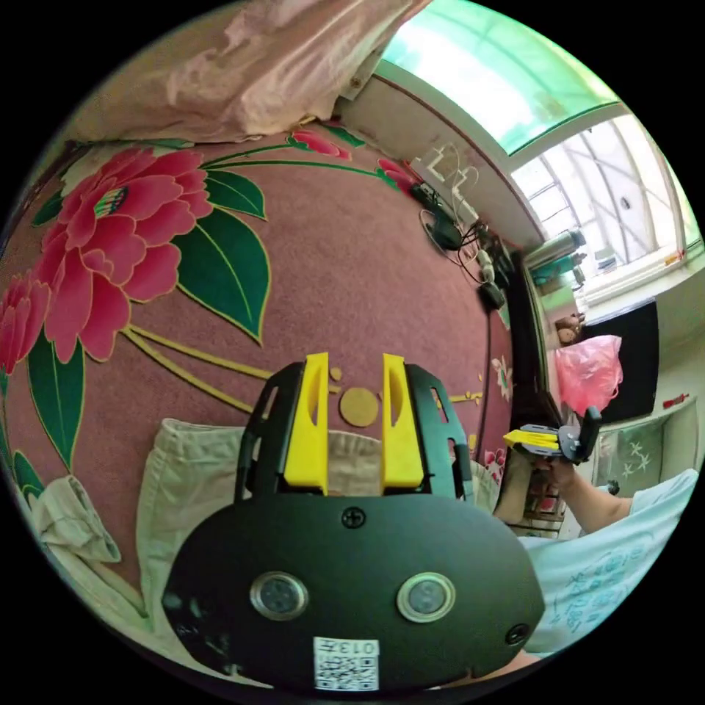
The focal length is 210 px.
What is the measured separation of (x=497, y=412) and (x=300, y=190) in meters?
0.596

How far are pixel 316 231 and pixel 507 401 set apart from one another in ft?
1.916

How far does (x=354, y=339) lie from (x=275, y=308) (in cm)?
9.2

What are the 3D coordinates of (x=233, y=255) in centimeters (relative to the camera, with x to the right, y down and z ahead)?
(-13.5, -11.4, 18.9)

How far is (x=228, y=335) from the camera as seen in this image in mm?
174

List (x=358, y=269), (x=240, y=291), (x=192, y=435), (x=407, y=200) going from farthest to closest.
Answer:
(x=407, y=200), (x=358, y=269), (x=240, y=291), (x=192, y=435)

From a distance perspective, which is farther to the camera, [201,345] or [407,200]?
[407,200]

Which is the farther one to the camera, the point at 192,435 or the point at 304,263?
the point at 304,263

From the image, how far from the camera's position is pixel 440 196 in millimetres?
392

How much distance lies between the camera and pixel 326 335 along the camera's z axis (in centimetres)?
21.8

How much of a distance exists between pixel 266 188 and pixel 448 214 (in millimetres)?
407

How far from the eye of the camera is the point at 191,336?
158mm

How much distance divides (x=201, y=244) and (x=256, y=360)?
0.152 meters

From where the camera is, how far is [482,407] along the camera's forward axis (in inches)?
14.71

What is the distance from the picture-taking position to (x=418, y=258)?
0.322 meters

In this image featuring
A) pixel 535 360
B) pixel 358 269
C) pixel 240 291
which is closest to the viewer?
pixel 240 291

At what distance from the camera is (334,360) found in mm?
215

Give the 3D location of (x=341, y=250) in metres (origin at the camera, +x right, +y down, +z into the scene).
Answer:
(-0.017, -0.143, 0.252)

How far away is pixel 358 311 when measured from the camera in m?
0.241

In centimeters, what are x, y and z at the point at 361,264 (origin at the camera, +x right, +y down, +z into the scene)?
(0.9, -12.8, 26.1)

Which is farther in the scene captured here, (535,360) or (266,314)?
(535,360)

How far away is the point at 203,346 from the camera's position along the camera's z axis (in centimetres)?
16.2

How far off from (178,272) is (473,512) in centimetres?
28.3
